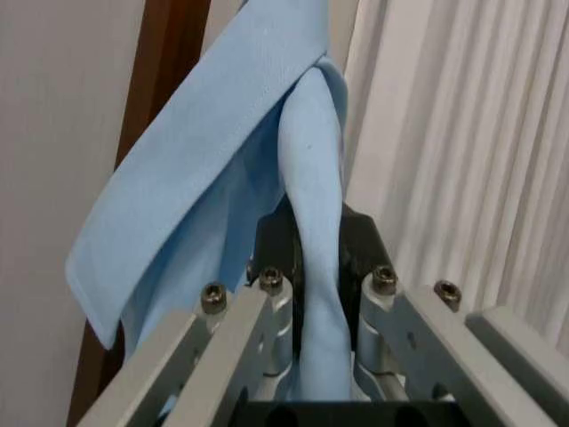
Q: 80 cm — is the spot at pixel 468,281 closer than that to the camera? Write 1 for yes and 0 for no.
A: 1
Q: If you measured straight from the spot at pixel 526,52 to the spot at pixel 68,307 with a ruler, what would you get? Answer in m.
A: It's about 0.648 m.
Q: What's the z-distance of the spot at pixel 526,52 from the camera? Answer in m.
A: That's 0.415 m.
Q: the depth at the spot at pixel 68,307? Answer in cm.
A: Depth: 31.1 cm.
